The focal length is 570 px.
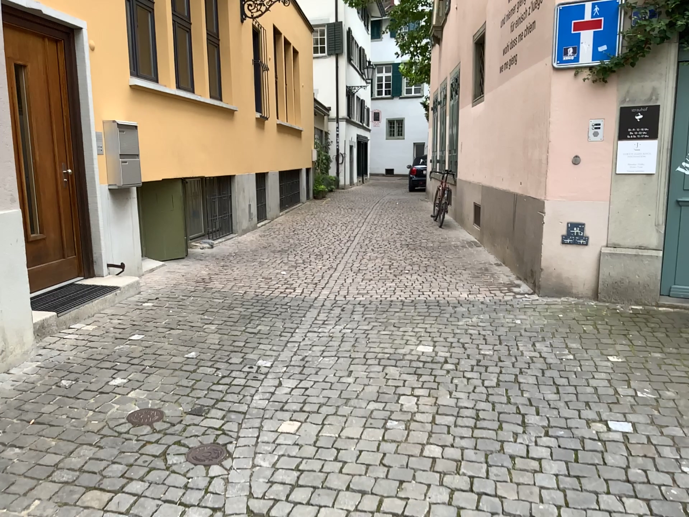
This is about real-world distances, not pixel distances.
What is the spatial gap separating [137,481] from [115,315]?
2.57 metres

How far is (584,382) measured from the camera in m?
3.44

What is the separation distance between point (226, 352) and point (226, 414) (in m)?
0.99

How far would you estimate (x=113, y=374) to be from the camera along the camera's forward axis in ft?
11.9

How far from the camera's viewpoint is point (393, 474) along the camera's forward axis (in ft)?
8.37

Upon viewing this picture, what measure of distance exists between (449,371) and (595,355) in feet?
3.38

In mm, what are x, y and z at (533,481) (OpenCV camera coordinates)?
(838, 963, 2473)

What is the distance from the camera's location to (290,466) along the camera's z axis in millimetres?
2639

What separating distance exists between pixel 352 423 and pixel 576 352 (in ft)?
5.92

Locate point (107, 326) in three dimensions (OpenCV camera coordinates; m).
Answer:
(-1.82, 0.53, 4.52)

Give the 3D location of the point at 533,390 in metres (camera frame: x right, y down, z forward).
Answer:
(1.14, 0.77, 3.36)

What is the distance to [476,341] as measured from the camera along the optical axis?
4.25m

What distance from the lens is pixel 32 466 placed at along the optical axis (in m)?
2.56

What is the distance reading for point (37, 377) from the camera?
3.50 metres

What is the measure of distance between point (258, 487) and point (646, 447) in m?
1.83

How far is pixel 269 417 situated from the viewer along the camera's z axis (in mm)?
3121

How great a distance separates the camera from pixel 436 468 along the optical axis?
8.50ft
